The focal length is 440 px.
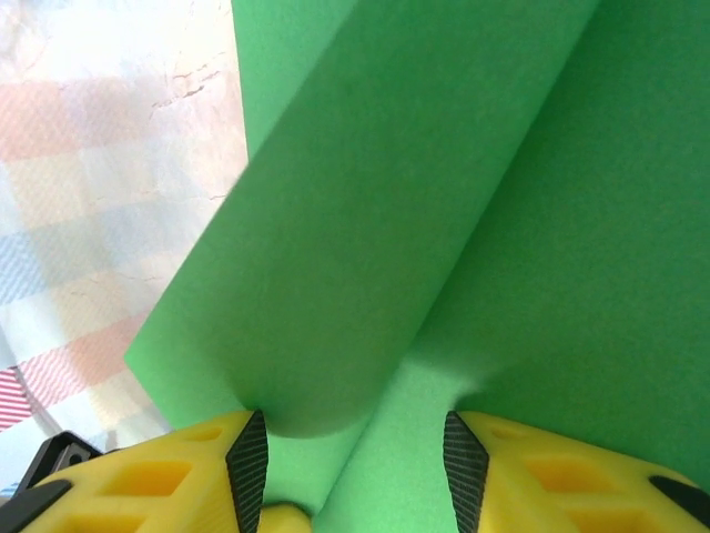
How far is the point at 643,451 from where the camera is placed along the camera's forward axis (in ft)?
0.221

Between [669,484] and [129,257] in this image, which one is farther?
[129,257]

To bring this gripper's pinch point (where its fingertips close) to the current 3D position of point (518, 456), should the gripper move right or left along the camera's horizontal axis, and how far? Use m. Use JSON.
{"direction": "right", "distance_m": 0.025}

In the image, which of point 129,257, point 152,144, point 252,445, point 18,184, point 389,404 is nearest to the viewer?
point 252,445

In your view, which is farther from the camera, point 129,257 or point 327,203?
point 129,257

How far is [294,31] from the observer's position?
8.2 cm

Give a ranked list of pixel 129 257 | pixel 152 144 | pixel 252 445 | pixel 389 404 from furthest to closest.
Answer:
pixel 129 257, pixel 152 144, pixel 389 404, pixel 252 445

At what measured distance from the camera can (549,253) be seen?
0.067 metres

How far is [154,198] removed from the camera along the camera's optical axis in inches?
5.68

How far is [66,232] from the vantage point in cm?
22.2

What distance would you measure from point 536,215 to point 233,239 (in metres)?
0.051

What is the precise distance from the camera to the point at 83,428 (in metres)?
0.393

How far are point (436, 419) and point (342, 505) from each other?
0.195 feet

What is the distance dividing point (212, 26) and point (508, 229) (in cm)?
7.9

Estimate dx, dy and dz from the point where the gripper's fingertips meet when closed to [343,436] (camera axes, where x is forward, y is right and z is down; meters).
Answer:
(0.015, -0.003, 0.007)

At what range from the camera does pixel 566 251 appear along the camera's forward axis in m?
0.065

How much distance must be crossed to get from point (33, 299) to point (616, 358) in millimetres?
391

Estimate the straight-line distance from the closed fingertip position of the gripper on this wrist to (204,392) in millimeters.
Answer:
35

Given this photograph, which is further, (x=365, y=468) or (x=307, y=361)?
(x=365, y=468)

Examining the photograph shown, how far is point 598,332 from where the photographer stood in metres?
0.066

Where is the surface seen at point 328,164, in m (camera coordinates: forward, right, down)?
(0.070, -0.003, -0.017)

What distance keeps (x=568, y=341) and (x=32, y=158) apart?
0.250 metres

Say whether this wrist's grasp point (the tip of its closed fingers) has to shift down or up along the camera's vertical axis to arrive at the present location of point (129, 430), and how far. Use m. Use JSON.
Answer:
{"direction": "down", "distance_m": 0.071}

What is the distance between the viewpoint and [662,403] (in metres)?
0.063

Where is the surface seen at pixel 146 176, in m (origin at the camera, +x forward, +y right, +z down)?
(0.143, -0.067, -0.030)

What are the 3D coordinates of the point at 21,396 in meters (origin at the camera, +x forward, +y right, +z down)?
(0.590, -0.449, 0.176)

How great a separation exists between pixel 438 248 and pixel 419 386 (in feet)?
0.115
